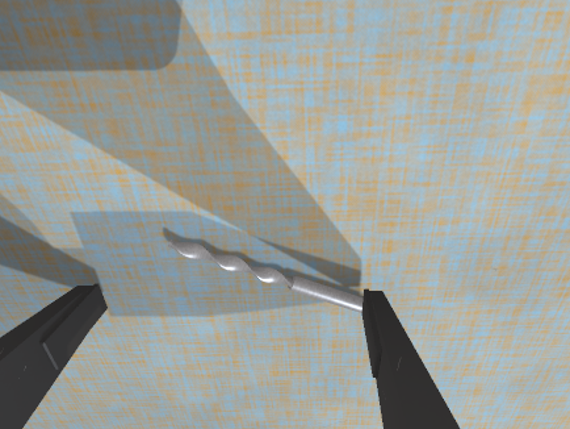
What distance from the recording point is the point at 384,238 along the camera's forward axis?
3.51 inches

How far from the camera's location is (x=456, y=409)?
0.134 m

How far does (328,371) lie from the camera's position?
0.124 metres

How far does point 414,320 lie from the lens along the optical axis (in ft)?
0.350

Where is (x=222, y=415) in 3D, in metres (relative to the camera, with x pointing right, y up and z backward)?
(-0.026, -0.087, -0.145)

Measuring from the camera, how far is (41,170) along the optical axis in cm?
8.5

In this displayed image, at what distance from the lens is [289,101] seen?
2.76 inches

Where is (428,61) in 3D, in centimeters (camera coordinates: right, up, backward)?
(3.4, 3.5, -6.3)

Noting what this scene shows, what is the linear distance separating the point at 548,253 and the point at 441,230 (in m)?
0.036

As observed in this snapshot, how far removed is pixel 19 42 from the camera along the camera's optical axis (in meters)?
0.069

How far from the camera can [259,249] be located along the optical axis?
0.310ft

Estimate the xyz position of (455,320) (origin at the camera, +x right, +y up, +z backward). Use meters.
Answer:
(0.062, -0.037, -0.105)

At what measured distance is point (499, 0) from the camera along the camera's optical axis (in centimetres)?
5.5
